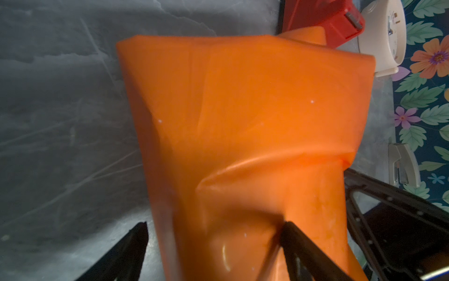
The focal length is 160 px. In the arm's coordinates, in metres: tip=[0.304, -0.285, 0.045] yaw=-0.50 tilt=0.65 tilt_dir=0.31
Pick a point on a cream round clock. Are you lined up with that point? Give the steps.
Cream round clock: pixel (383, 36)
Where the gripper would land if lowered straight down: (215, 233)
Gap right in the image ~ 0.354 m
Gap up in the image ~ 0.224 m
Image right, in the arm's axes = (cos(yaw), sin(yaw)) = (cos(-0.50), sin(-0.50)) = (0.878, -0.479)
Image up, in the arm's axes = (-sin(yaw), cos(yaw)) = (0.479, 0.878)
Move = gap right * image right + gap up * image up = 0.354 * (0.878, -0.479) + 0.224 * (0.479, 0.878) = (0.418, 0.027) m
Target = tip + move = (0.304, -0.285) + (0.418, 0.027) = (0.722, -0.258) m
Length of the move = sqrt(0.418**2 + 0.027**2) = 0.419 m
Lined up (within 0.02 m)? 0.419 >= 0.02, so no
